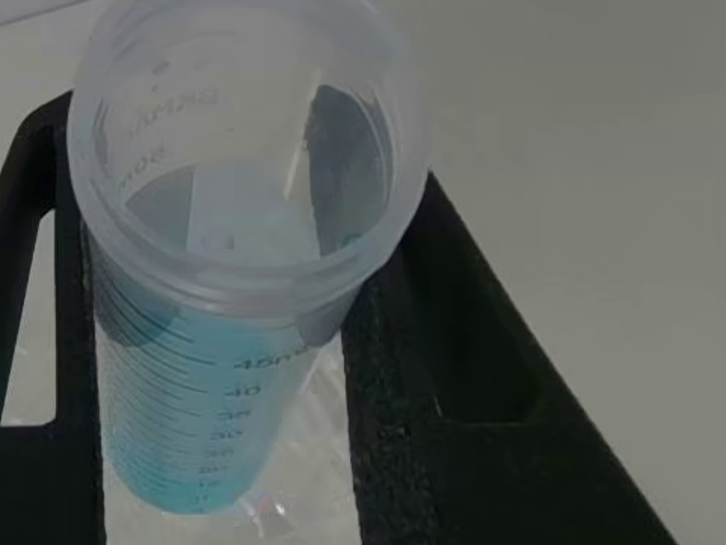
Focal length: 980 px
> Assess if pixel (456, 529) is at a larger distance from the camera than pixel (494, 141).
nope
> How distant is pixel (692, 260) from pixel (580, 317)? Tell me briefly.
As the crow flies, pixel (580, 317) to pixel (692, 260) is 5.8 centimeters.
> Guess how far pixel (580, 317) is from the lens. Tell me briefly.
The camera is separated from pixel (580, 317) by 39.1 centimeters.
